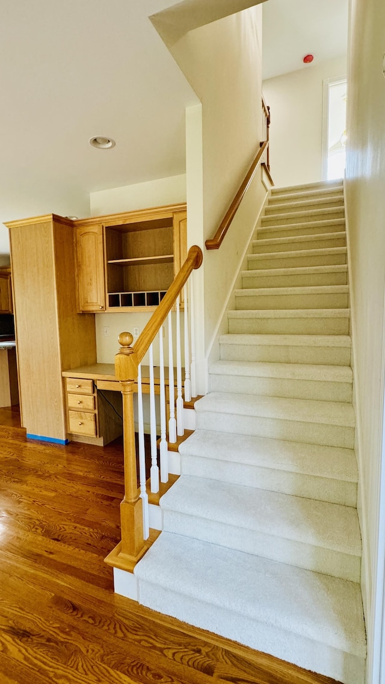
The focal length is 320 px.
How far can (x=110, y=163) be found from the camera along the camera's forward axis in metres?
2.92

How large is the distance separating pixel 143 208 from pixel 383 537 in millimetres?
3163

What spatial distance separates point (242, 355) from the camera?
247cm

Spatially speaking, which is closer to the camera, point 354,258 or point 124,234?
point 354,258

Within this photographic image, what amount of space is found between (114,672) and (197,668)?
0.31 m

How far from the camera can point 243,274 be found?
3102 mm

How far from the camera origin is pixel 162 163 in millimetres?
2955

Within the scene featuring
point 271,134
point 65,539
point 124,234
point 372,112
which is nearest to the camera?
point 372,112

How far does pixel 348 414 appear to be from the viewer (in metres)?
1.76

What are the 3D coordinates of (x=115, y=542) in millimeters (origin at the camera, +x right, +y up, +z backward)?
(-454, -1186, -1923)

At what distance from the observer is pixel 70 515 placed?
7.18 feet

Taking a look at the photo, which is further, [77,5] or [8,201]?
[8,201]

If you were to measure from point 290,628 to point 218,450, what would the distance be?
31.0 inches

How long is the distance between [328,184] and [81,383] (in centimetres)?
384

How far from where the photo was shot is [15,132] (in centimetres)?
233

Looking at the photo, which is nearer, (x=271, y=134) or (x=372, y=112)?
(x=372, y=112)

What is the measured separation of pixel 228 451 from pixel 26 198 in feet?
12.1

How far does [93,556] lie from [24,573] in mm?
347

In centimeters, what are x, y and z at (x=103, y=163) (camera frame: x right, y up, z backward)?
(-80, 160, -292)

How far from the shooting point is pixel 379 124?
115cm

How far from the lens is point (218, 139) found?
8.16ft

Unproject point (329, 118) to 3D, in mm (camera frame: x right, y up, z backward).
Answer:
(2178, 3536, -5145)

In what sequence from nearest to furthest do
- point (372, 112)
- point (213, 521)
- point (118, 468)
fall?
point (372, 112) < point (213, 521) < point (118, 468)
